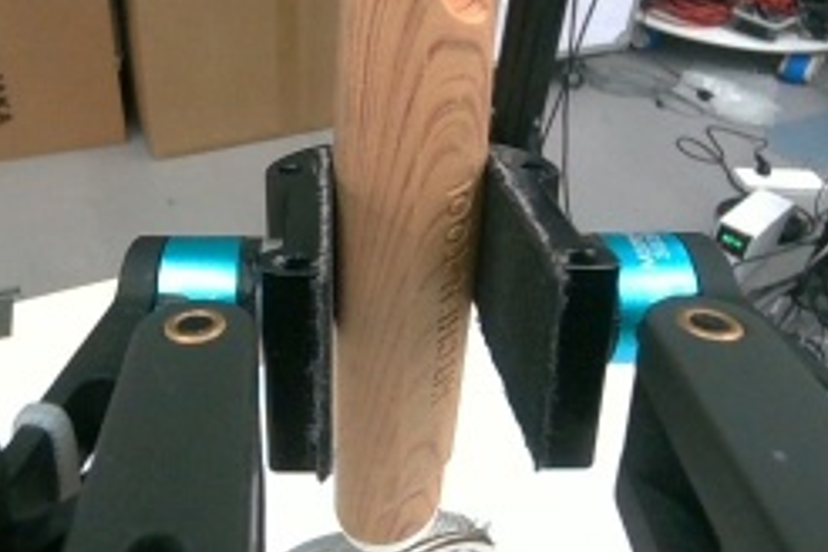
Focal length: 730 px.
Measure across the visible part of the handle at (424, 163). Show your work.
Real size ~ 1.9 cm
Endpoints: (337, 159), (482, 167)
Size in the image = sqrt((482 - 337)**2 + (167 - 159)**2) = 145 px
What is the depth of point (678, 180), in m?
2.038
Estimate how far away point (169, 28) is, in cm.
178.3
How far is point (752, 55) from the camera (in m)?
2.796
